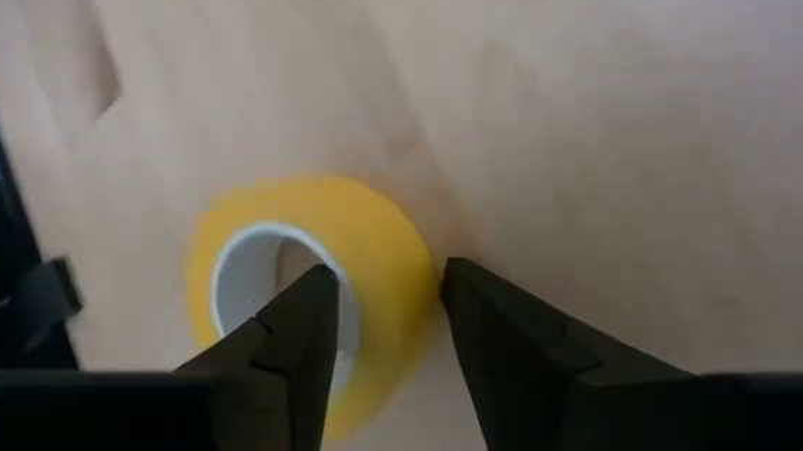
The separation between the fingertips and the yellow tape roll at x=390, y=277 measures 17mm.
